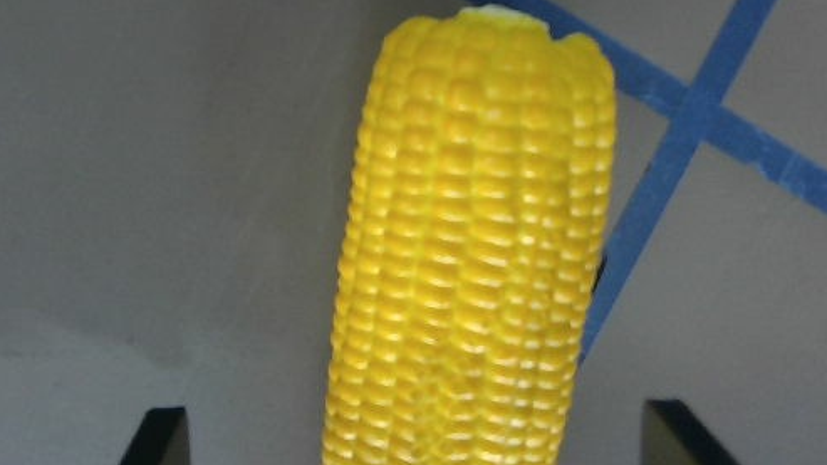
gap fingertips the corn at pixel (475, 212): 2.0 in
